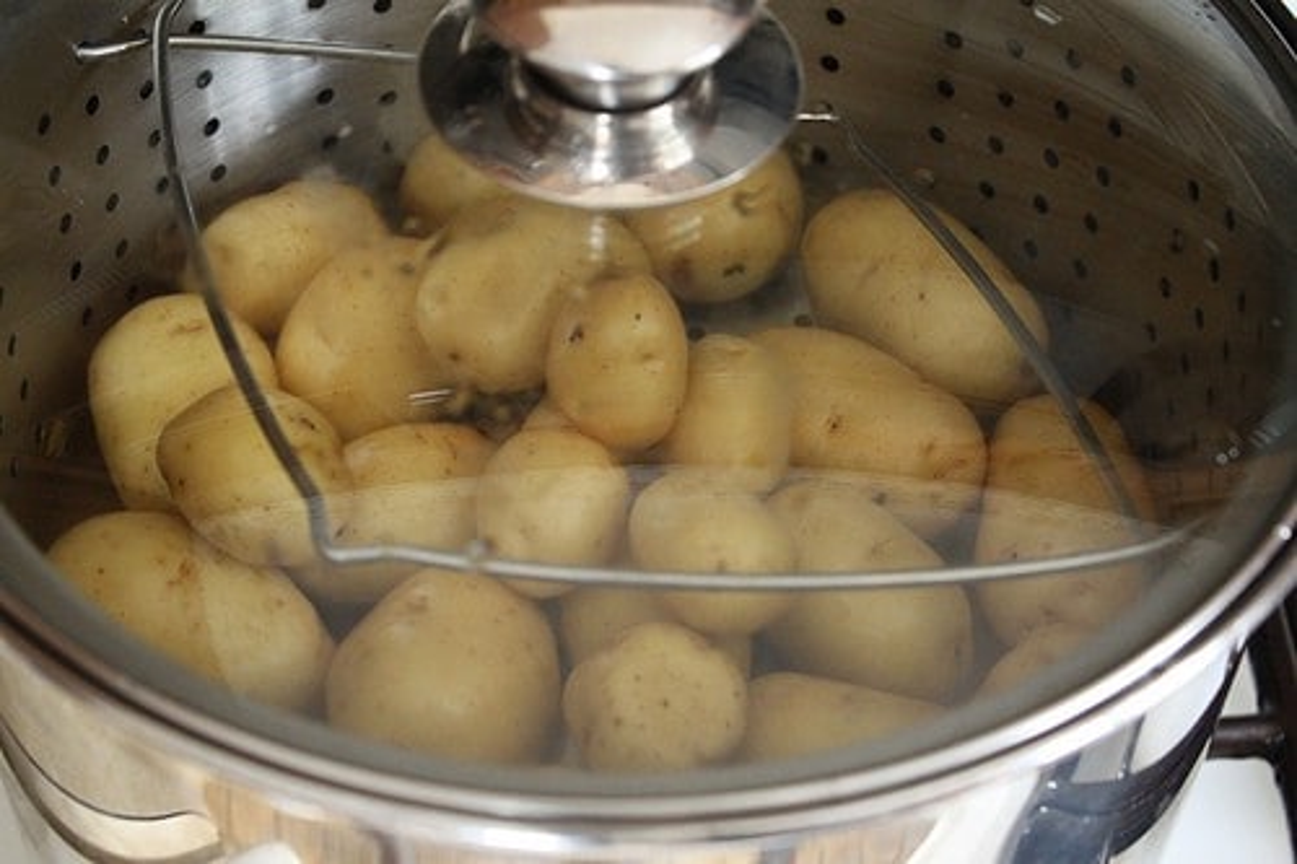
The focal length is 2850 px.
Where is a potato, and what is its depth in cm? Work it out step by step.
Position in the image: (201, 605)
Edge pixels: (68, 530), (322, 675)
Size in pixels = √((322 - 68)² + (675 - 530)²) = 292 px
Physical size ≈ 6.0 cm
Depth = focal length · physical size / size in pixels = 2850 · 6.0 / 292 = 58.6 cm
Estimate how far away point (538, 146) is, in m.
0.608
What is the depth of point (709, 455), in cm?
61.1
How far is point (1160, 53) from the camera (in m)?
0.665
